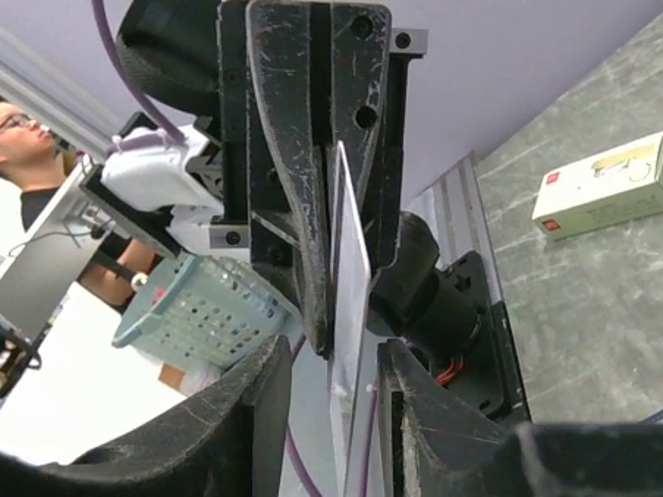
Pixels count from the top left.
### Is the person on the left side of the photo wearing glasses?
Yes, the person on the left is wearing glasses.

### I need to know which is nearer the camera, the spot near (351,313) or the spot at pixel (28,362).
spot near (351,313)

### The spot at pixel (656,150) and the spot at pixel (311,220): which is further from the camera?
spot at pixel (656,150)

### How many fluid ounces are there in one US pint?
There are 16 US fluid ounces in one US pint.

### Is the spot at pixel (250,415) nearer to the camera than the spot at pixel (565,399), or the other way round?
spot at pixel (250,415)

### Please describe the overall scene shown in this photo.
The photo shows black robotic equipment in an indoor workspace, with a thin, pale, flat object held upright among the gripper parts near the centre. A perforated basket and a person wearing glasses appear on the left, while a pale box with red markings rests on a grey surface on the right. The view is tilted, and purple cables run near the equipment.

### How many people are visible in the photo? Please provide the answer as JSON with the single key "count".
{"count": 1}

